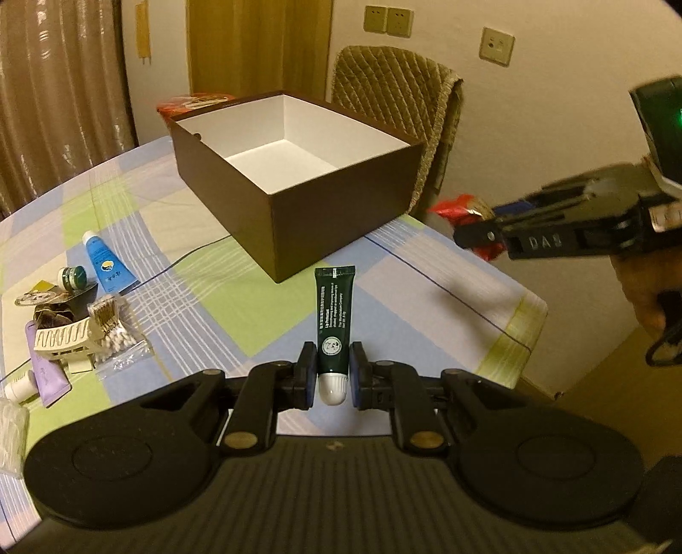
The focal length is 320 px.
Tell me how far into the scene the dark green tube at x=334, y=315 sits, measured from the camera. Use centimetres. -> Roughly 14.1cm.
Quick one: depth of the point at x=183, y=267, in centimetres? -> Approximately 35.7cm.
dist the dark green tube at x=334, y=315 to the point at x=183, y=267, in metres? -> Roughly 0.285m in a straight line.
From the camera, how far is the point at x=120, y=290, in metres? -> 0.315m, roughly.
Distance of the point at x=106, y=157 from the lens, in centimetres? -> Around 116.7cm.
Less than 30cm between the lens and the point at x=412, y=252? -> No.
